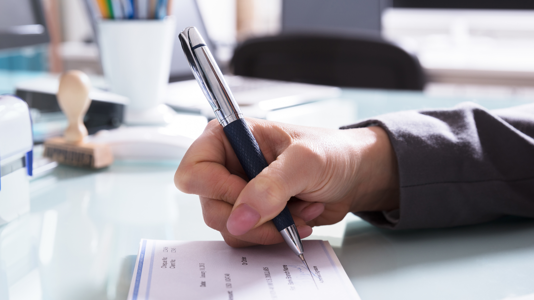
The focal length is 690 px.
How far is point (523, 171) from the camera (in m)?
0.406
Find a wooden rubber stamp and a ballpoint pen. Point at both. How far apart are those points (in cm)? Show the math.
Wooden rubber stamp: at (76, 127), depth ≈ 50.8 cm
Ballpoint pen: at (233, 124), depth ≈ 35.3 cm
Offset across the image ≈ 11.4 cm
Depth offset = 50.8 - 35.3 = 15.5 cm
Total distance = √(offset across the image² + depth offset²) = √(11.4² + 15.5²) = 19.2 cm
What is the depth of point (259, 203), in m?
0.328
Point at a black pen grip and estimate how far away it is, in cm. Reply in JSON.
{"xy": [252, 161], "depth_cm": 34.8}
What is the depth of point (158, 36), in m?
0.599
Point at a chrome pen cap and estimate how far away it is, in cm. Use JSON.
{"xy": [209, 77], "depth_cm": 35.7}
